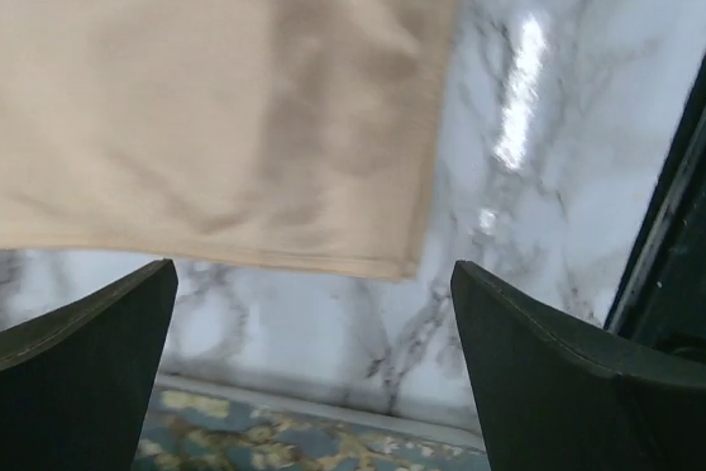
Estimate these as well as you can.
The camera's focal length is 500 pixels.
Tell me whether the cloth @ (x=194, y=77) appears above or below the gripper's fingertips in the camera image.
above

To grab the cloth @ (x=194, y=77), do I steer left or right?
left

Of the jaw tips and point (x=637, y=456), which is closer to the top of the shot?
the jaw tips

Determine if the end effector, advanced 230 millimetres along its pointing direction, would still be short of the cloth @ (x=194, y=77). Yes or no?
no

